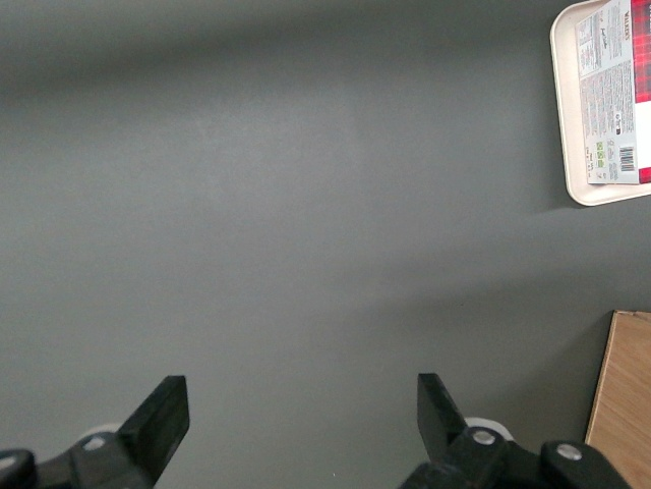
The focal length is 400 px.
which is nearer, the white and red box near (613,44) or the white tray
The white and red box
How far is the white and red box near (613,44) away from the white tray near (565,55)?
Approx. 76 millimetres
